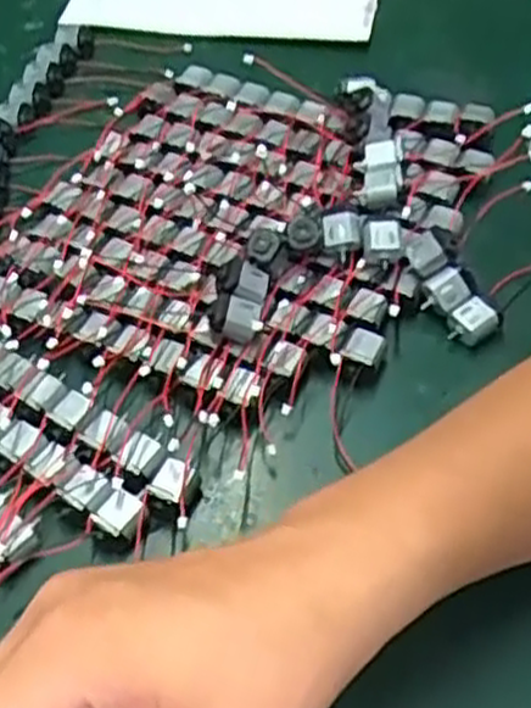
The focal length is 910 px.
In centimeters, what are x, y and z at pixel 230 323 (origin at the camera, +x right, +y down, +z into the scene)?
(-1.6, -1.4, 42.5)

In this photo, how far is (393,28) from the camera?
1.945ft

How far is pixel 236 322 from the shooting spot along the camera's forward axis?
0.425 meters

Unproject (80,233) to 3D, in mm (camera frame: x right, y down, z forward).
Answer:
(-95, -62, 467)

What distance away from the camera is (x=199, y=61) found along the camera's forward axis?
56.9 centimetres

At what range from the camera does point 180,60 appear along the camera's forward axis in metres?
0.576

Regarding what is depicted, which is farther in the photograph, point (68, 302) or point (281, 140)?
point (281, 140)

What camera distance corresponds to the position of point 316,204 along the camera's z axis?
0.475 m

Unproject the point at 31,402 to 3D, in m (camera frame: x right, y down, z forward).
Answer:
(-0.109, 0.023, 0.417)

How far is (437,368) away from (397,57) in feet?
0.725

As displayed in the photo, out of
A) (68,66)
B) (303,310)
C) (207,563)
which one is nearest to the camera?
(207,563)

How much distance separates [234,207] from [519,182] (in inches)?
5.77

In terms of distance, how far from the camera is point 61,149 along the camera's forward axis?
561 mm

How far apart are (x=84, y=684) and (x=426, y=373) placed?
0.249 m

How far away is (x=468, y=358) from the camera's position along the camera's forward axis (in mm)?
453

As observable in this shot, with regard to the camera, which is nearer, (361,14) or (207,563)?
(207,563)

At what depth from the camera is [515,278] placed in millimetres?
473

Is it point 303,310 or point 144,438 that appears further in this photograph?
point 303,310

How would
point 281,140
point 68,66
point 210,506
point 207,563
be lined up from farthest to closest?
point 68,66, point 281,140, point 210,506, point 207,563

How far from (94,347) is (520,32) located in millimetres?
393

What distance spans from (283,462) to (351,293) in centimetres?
9.3

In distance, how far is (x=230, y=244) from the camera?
462 mm
